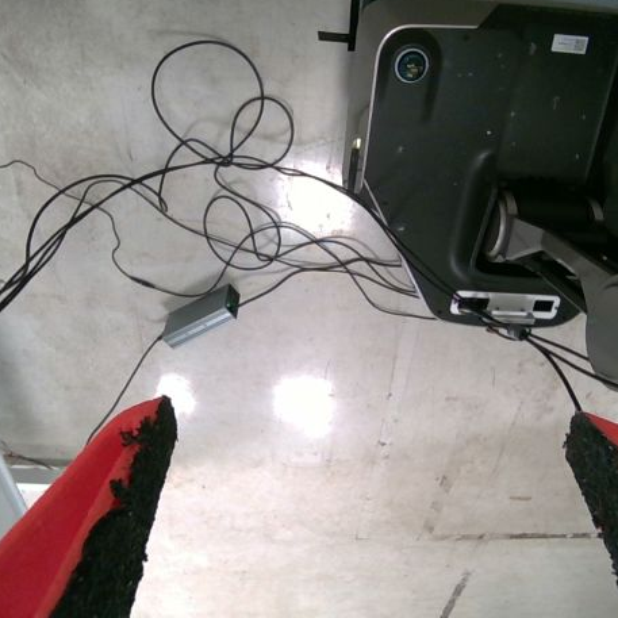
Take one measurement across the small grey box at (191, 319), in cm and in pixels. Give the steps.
True span ≈ 21.8 cm
Opposite edges: (162, 334), (238, 297)
Span in pixels = √((238 − 162)² + (334 − 297)²) = 85 px
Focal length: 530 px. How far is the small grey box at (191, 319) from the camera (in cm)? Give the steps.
Depth = focal length × true span ÷ span in pixels = 530 × 21.8 ÷ 85 = 135.9 cm
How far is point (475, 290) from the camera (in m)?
0.977
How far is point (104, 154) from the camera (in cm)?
113.3
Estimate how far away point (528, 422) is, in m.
1.779
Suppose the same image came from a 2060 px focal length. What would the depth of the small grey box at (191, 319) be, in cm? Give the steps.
Depth = focal length × true span ÷ span in pixels = 2060 × 21.8 ÷ 85 = 528.3 cm
